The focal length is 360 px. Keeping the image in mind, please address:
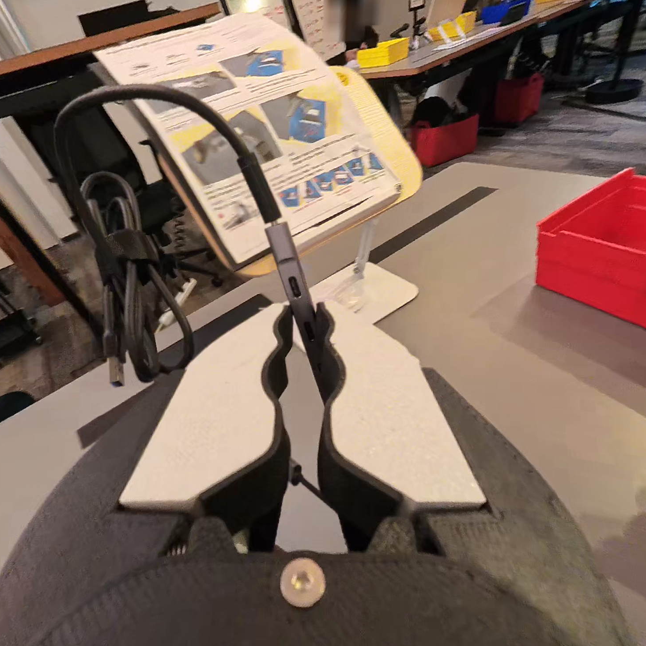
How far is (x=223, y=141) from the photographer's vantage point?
0.477 meters

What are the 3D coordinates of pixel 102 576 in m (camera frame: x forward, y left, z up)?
(0.050, 0.033, -0.038)

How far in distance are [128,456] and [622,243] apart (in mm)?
769

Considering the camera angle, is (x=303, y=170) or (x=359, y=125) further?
(x=359, y=125)

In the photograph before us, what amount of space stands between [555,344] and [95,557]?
1.781 feet

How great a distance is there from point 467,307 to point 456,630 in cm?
56.5

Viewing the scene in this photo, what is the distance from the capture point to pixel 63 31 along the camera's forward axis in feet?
10.581

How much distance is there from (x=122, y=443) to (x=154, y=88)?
0.115 metres

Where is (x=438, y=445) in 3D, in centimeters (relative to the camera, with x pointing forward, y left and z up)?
(7.3, -2.3, -2.5)

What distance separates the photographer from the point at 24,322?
2052 mm

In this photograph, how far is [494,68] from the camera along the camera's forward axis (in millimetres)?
2972

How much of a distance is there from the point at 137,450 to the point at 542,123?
389.4cm

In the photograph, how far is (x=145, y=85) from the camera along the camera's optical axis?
11.9 cm

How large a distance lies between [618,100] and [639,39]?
2383mm

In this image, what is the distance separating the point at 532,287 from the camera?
22.52 inches

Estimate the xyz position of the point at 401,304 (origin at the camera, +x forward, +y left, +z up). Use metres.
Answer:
(0.597, -0.126, 0.029)

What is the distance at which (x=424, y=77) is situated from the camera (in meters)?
2.335

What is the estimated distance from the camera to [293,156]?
1.659 feet

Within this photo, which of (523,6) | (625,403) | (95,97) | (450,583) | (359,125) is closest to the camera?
(450,583)

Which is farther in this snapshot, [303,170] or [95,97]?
[303,170]

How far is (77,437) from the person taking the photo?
0.517 meters

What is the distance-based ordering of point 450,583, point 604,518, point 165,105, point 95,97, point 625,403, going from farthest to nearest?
point 165,105
point 625,403
point 604,518
point 95,97
point 450,583
